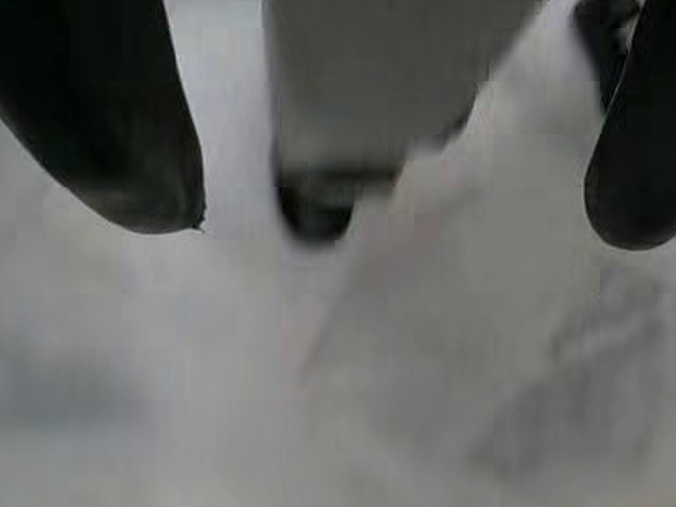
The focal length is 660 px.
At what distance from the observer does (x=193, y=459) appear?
1.946ft

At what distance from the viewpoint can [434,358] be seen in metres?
0.60

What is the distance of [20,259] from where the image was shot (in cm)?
60.9

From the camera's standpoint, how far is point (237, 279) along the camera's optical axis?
60.6cm

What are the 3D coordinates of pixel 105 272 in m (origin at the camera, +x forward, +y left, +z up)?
(0.607, 0.208, -0.018)

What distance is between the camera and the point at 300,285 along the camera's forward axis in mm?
605

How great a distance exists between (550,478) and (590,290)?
182 mm

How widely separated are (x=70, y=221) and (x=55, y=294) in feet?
0.22

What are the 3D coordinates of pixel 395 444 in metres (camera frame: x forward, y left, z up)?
(0.594, -0.052, -0.176)

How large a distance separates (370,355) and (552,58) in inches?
13.21

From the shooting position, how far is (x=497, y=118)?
0.62 m

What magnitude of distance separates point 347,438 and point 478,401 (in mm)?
126

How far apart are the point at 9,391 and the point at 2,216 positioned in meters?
0.16

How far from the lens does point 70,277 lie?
608 millimetres

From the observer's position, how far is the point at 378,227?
61.0 centimetres

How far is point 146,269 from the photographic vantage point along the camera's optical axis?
60.7 centimetres

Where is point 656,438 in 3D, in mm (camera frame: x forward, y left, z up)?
(608, -309, -180)

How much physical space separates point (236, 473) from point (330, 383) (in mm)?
116
